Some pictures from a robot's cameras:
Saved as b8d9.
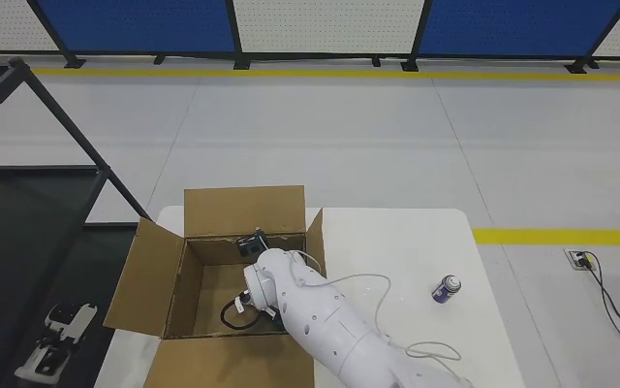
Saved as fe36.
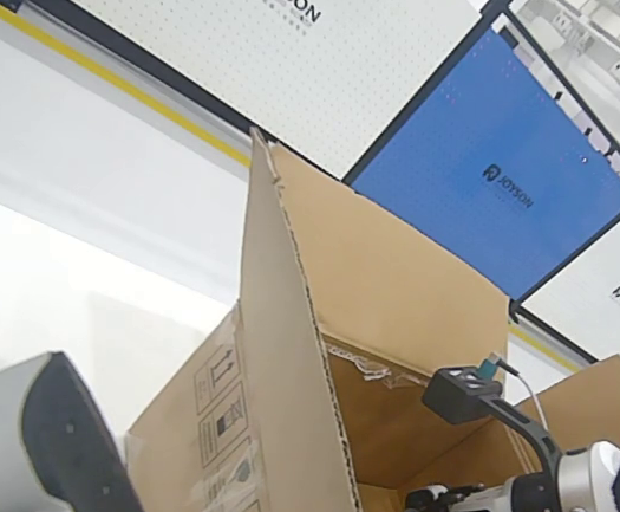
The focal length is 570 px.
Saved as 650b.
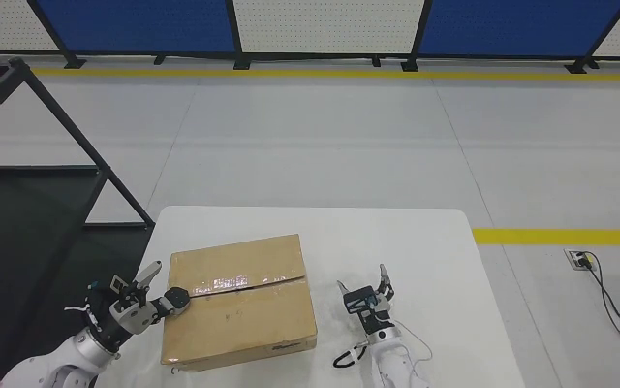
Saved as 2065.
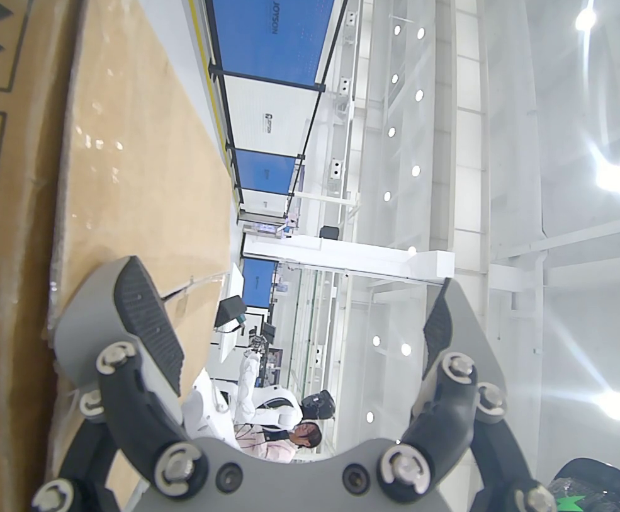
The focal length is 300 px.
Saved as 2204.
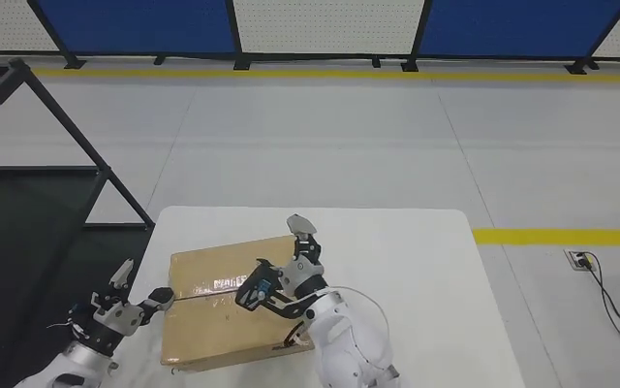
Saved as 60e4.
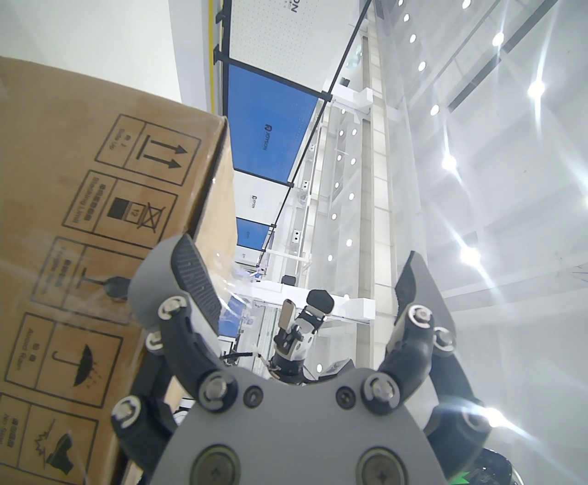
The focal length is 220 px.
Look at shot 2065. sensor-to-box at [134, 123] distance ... 0.4 feet
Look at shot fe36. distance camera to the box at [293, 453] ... 0.7 feet
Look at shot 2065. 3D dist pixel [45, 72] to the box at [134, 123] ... 0.1 feet
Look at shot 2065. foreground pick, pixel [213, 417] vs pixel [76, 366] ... pixel [76, 366]
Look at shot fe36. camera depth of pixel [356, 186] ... 9.3 feet
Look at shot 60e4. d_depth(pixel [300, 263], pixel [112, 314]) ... 23.2 feet
